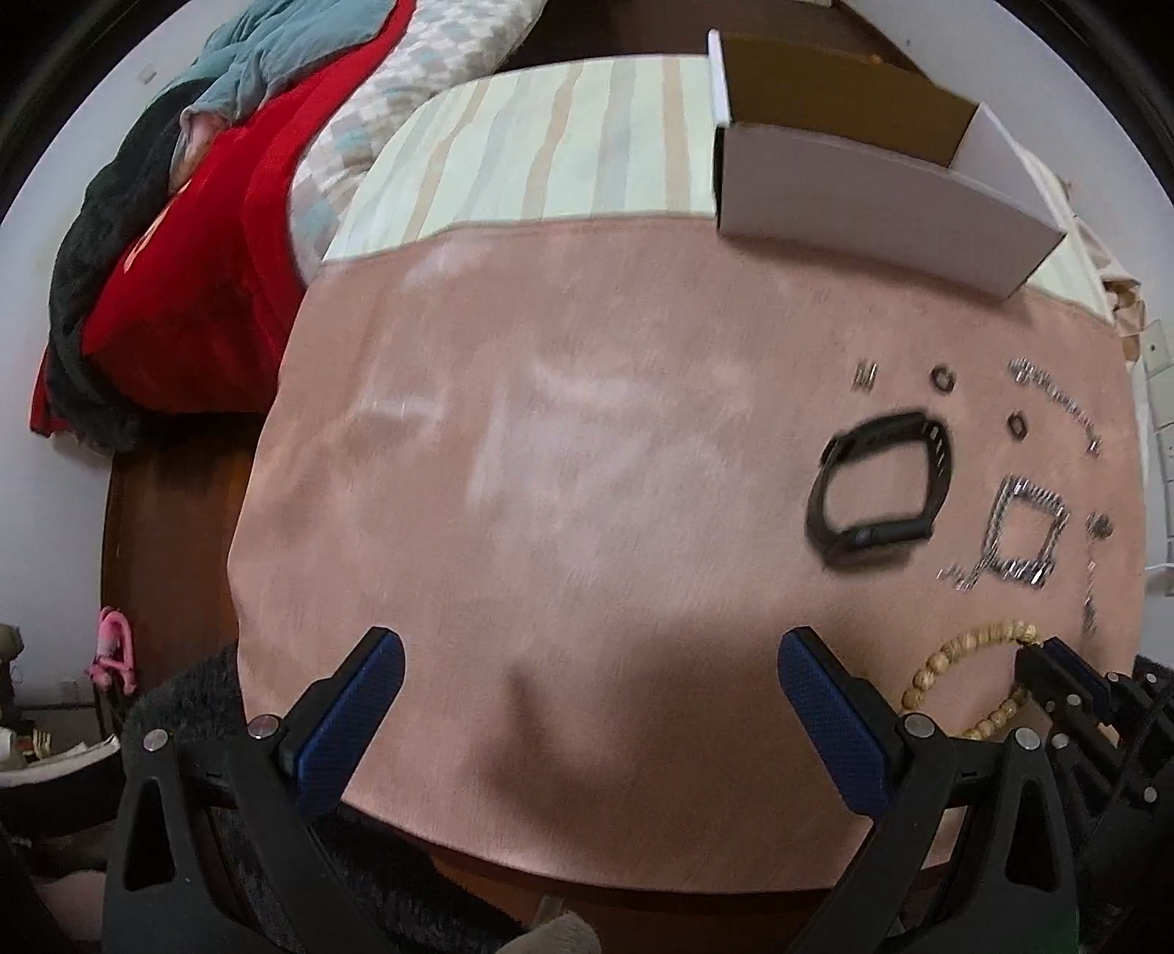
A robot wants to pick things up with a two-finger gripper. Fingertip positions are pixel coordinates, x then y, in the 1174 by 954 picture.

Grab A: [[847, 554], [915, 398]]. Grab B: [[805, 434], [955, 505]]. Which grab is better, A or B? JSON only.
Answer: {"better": "B", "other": "finger_hits_object"}

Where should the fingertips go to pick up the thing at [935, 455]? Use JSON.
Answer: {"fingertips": [[864, 396], [898, 575]]}

